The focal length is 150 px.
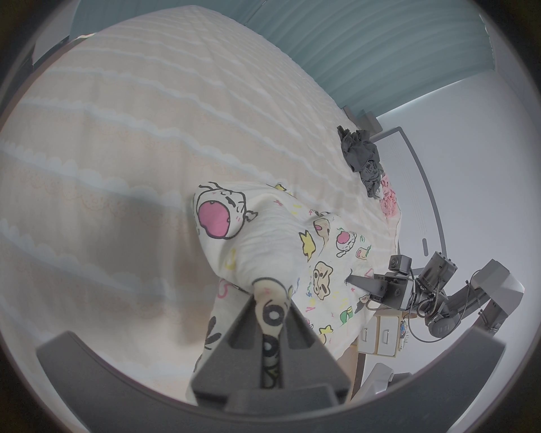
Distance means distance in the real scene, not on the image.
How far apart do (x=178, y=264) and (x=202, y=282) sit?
27 mm

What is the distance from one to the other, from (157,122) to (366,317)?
2.056ft

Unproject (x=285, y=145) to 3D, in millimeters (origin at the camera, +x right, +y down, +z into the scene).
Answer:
(29, -139, 266)

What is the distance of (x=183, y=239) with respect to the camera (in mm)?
121

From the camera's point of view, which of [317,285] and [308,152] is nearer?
[317,285]

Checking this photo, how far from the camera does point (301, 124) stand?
0.353 m

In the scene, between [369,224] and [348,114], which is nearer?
[369,224]

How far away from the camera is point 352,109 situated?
54.73 inches

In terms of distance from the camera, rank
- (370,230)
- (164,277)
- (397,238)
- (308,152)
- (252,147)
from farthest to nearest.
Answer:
(397,238) > (370,230) > (308,152) > (252,147) > (164,277)

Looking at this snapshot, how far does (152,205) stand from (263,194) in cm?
10.2

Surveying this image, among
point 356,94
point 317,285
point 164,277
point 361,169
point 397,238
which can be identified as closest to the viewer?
point 164,277

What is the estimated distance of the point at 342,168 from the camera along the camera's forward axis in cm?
45.3

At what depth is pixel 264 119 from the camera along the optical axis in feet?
0.816

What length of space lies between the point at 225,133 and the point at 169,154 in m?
0.085

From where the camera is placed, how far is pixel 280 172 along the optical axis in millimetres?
233

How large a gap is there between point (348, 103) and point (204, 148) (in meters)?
1.938

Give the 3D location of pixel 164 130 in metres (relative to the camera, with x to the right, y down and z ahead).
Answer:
(-0.121, -0.099, 0.129)

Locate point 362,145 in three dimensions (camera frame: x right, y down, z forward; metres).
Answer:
(0.450, -0.347, 0.595)

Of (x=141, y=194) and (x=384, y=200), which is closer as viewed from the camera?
(x=141, y=194)

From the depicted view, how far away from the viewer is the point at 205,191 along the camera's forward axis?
10.5 centimetres

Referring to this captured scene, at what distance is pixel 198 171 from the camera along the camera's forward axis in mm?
147

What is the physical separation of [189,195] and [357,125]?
2.005m

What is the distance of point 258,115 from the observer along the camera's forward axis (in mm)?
240
